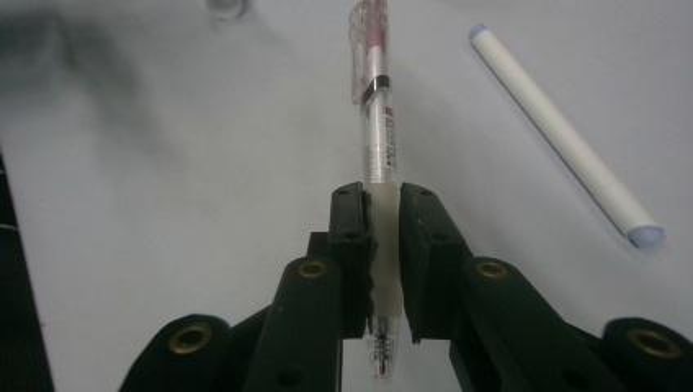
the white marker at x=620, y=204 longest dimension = 5.6 inches.
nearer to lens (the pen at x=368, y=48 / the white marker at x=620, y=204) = The pen.
